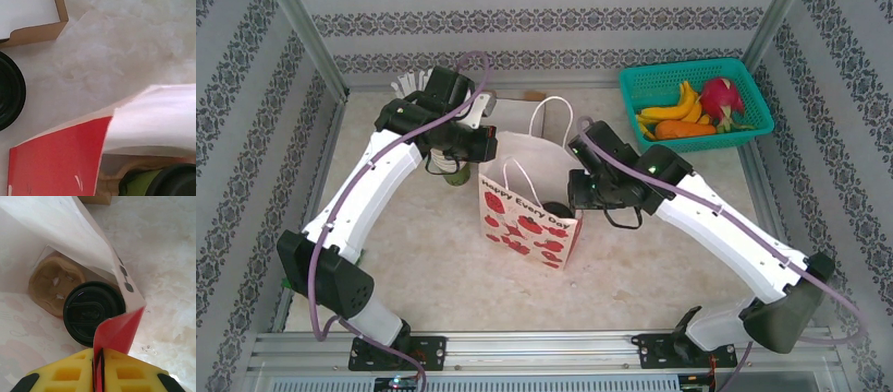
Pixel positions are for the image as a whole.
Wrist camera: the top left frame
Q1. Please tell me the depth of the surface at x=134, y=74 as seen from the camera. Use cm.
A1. roughly 38.6 cm

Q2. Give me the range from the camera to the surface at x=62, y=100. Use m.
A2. roughly 0.346 m

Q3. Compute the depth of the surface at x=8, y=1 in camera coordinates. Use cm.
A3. roughly 30.8 cm

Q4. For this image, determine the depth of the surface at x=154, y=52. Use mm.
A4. roughly 403 mm

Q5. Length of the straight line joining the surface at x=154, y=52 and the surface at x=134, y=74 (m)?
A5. roughly 0.047 m

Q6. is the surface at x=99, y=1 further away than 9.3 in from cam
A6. yes

